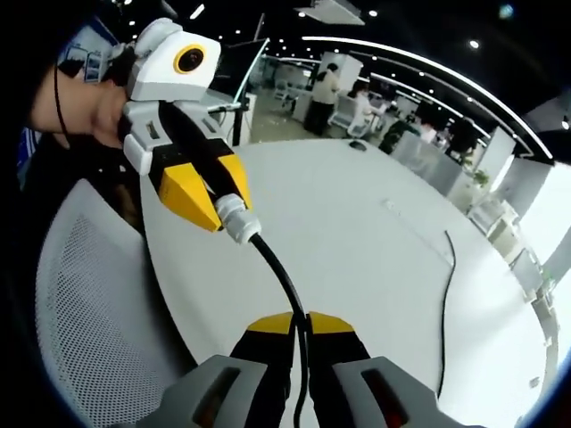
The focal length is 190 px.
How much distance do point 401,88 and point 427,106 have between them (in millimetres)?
1962

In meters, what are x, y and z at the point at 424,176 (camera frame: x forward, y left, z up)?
(0.881, -0.752, 0.257)

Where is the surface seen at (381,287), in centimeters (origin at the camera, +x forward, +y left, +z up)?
(30.1, -15.8, -12.0)

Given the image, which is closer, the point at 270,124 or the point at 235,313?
the point at 235,313

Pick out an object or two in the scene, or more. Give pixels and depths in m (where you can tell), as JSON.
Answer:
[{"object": "gland", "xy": [232, 214], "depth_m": 0.108}, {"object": "cable", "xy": [283, 283]}]

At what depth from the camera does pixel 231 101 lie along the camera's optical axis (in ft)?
1.538

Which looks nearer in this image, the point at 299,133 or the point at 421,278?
the point at 421,278

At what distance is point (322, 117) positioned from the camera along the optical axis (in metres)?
3.088

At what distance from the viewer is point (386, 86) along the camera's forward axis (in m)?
2.681

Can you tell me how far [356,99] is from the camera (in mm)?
2375

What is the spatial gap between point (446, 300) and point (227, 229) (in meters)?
0.467

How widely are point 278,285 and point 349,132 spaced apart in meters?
2.888

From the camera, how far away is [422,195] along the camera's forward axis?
2.252 ft

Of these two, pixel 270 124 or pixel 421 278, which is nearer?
pixel 421 278

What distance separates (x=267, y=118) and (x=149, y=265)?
4.038 m

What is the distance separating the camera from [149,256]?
0.804 feet

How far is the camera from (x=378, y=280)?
0.312 meters

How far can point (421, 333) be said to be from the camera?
0.237m
